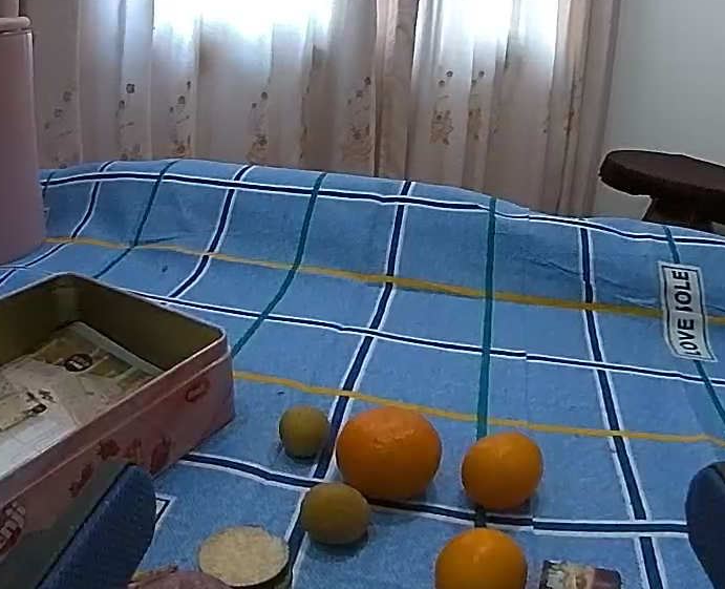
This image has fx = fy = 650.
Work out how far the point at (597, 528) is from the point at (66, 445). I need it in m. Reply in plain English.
approx 0.231 metres

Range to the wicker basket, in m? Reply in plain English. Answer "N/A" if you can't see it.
N/A

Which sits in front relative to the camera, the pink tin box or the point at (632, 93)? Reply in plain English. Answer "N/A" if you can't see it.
That would be the pink tin box.

